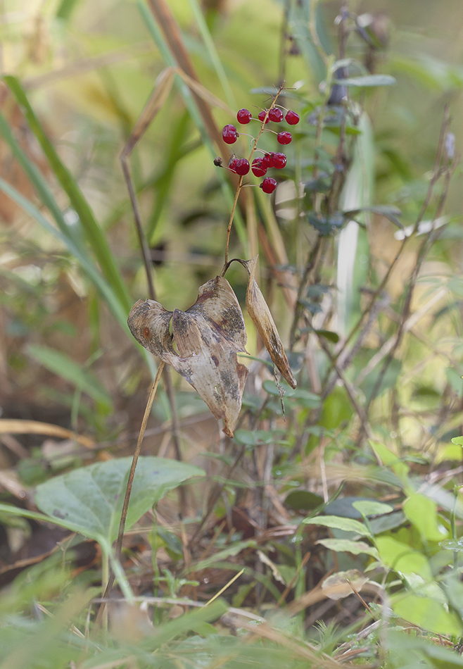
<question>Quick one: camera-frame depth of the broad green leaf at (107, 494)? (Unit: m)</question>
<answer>about 0.255 m</answer>
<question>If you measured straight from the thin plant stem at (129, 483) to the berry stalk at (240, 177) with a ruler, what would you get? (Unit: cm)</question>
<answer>about 9.8 cm</answer>
